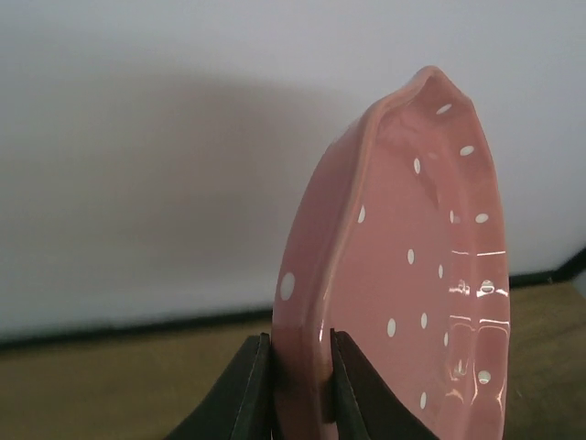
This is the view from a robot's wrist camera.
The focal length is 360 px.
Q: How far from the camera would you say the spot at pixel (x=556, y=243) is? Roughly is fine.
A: 68 cm
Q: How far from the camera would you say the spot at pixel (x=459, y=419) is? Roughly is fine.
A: 19 cm
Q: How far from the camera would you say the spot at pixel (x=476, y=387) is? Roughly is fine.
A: 20 cm
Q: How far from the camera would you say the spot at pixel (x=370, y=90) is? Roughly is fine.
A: 30 cm
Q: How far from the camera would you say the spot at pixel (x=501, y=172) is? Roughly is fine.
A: 45 cm
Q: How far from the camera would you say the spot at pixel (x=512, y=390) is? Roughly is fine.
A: 54 cm
